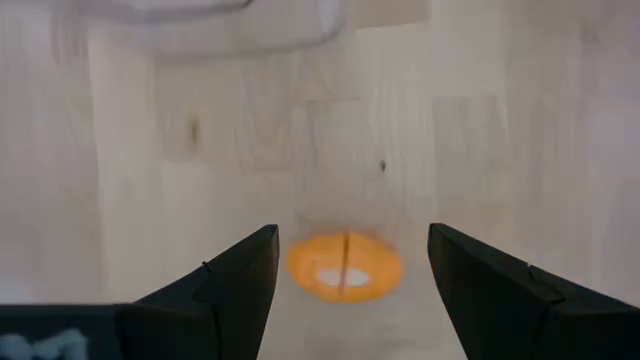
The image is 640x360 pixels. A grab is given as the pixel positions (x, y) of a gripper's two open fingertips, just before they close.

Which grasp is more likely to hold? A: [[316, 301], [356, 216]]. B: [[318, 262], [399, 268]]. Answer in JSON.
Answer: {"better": "A", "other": "too_narrow"}

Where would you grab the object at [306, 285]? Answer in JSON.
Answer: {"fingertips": [[343, 216], [345, 308]]}

